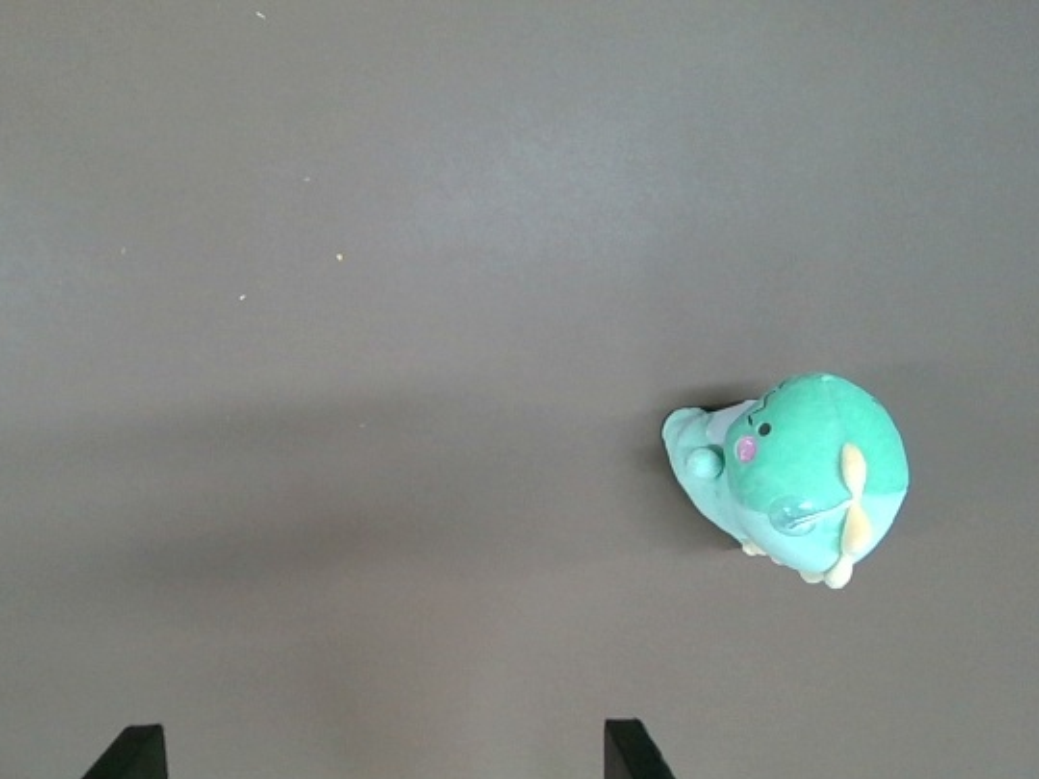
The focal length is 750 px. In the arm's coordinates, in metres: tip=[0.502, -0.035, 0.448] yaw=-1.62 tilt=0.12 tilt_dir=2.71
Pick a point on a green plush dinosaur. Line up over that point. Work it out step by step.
Green plush dinosaur: pixel (791, 472)
Spot straight below the gripper: (441, 413)
Gap right in the image: about 0.209 m
Gap up in the image: about -0.009 m
Image right, in the arm's axes = (cos(yaw), sin(yaw)) = (cos(-1.62), sin(-1.62)) = (-0.049, -0.999)
Image up, in the arm's axes = (-sin(yaw), cos(yaw)) = (0.999, -0.049)
Move = gap right * image right + gap up * image up = 0.209 * (-0.049, -0.999) + (-0.009) * (0.999, -0.049) = (-0.019, -0.208) m
New position = tip + move = (0.502, -0.035) + (-0.019, -0.208) = (0.483, -0.243) m
Distance to move = sqrt((-0.019)^2 + (-0.208)^2) = 0.209 m
Lined up already (within 0.02 m)? 0.209 >= 0.02, so no
